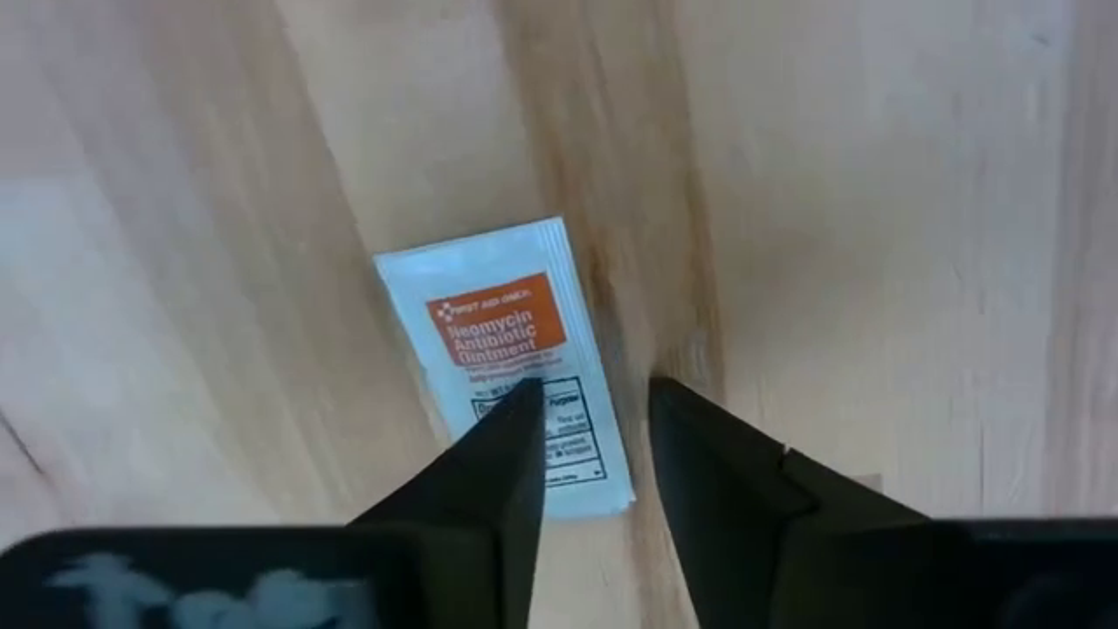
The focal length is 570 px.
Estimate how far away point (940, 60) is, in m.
0.08
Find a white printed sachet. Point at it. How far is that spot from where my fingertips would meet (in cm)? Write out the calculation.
Where the fingertips would meet: at (611, 408), depth ~ 10.9 cm
White printed sachet: at (483, 289), depth ~ 9.8 cm
Ahead = object depth - fingertip depth = 9.8 - 10.9 = -1.1 cm
Right of the fingertips ~ -2.3 cm
Down from the fingertips ~ -2.2 cm
Distance = sqrt(ahead**2 + right**2 + down**2) = sqrt((-1.1)**2 + (-2.3)**2 + (-2.2)**2) = 3.4 cm
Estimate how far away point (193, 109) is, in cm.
8.9
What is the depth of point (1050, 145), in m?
0.08
